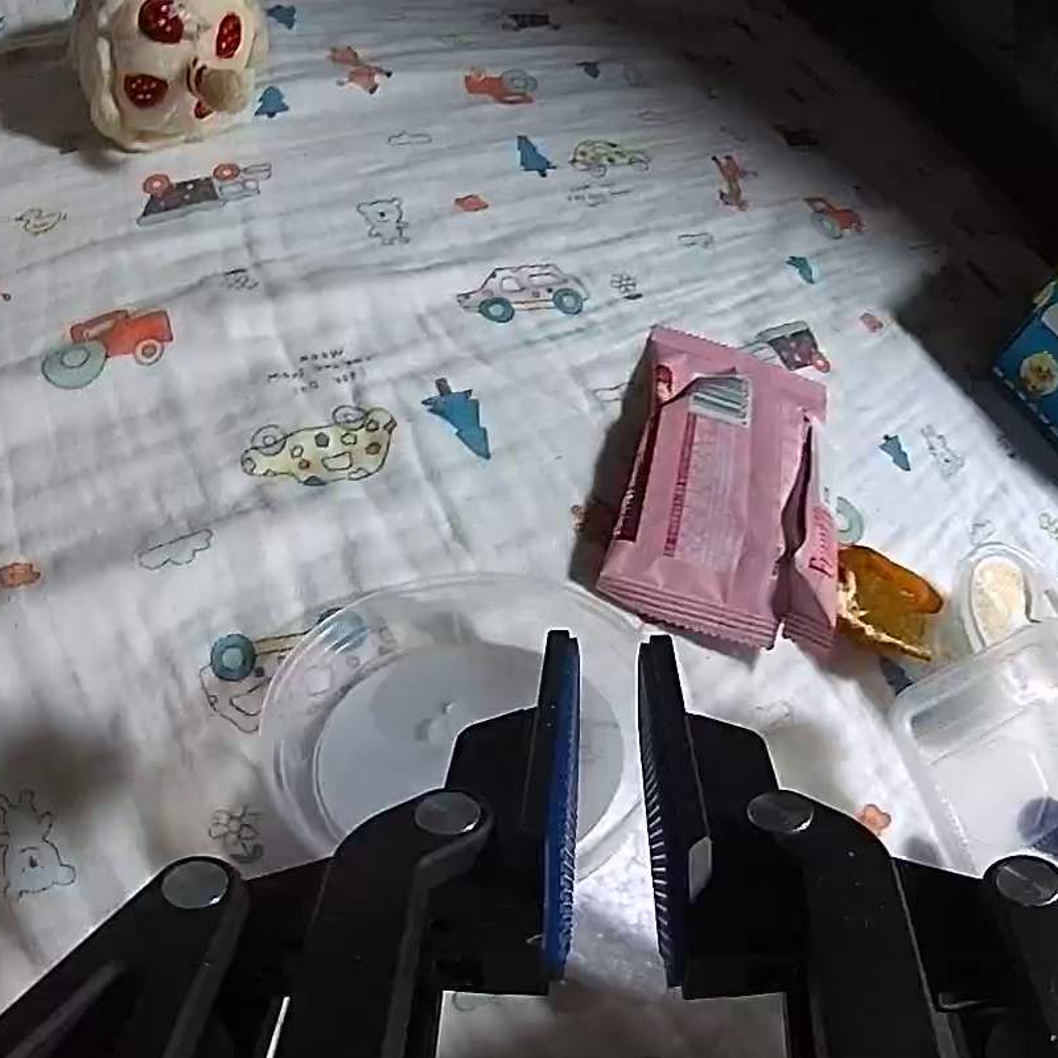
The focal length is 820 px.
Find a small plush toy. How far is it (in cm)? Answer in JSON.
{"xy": [171, 36], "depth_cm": 23.8}
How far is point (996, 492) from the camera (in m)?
0.352
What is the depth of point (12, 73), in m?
0.277
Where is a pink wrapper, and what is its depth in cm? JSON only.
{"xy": [720, 548], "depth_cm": 25.0}
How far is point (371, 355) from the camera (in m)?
0.267
